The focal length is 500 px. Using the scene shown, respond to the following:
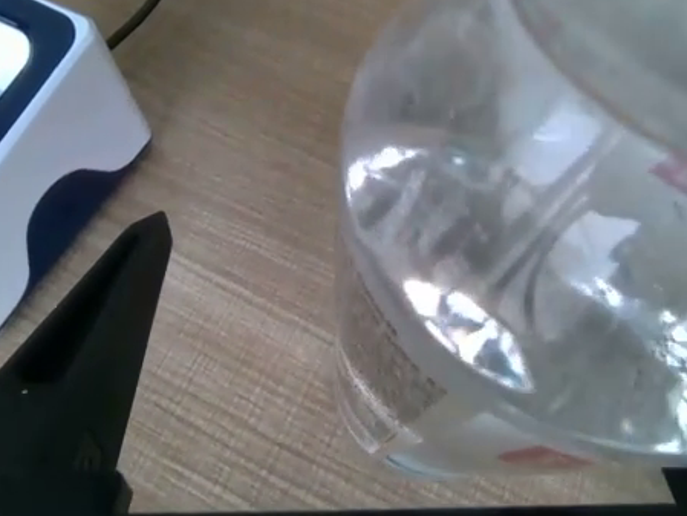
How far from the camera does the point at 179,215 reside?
22.2 cm

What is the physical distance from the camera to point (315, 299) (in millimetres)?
213

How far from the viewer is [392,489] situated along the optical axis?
0.191 m

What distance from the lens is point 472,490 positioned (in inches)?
7.55

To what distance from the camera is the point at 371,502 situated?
0.612ft

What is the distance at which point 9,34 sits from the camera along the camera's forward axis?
18.8 cm

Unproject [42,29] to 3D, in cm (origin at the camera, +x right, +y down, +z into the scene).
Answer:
(-11.8, -8.9, 18.6)

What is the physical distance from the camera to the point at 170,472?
18.7 centimetres

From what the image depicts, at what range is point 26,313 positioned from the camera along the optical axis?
201mm

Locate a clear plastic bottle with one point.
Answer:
(556,253)
